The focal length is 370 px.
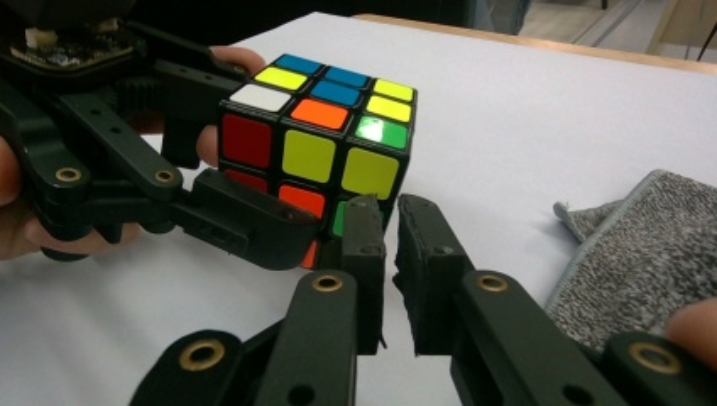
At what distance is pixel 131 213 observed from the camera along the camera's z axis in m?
0.103

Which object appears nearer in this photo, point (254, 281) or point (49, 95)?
point (49, 95)

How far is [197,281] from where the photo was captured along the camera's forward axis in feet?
0.642

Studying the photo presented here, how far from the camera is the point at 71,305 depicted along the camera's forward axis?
0.628ft

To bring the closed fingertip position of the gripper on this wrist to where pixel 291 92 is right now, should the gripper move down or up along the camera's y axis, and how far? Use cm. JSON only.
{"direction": "up", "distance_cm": 4.6}

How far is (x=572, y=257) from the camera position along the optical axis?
6.73 inches

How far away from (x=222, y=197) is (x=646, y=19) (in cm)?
234.0

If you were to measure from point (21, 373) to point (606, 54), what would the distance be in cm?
55.8

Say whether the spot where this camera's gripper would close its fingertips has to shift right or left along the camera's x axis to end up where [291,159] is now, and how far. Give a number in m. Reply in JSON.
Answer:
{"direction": "left", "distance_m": 0.031}

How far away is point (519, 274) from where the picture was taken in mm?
179

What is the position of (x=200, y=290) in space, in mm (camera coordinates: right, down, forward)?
(-82, 46, 191)

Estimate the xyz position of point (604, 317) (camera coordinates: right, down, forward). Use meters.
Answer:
(0.097, 0.045, 0.143)

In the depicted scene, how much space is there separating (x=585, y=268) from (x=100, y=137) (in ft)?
0.626

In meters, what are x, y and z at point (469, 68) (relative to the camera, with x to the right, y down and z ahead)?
(0.114, -0.137, 0.373)

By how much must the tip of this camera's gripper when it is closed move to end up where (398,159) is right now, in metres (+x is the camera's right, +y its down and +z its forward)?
(0.004, -0.020, 0.006)

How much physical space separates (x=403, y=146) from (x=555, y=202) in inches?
5.51

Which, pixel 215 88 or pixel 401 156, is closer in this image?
pixel 401 156

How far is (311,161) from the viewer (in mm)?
121

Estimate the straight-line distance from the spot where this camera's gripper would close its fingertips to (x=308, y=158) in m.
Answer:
0.034

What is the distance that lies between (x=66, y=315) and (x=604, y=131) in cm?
35.7

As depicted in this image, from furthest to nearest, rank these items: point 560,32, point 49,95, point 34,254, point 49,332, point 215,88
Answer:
point 560,32, point 34,254, point 49,332, point 215,88, point 49,95

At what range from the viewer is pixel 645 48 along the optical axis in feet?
4.797

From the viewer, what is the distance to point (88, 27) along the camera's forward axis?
0.135 meters

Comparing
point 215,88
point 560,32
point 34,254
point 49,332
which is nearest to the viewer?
point 215,88

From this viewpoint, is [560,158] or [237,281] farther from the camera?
[560,158]

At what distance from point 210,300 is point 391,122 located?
0.128 m

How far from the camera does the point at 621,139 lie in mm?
257
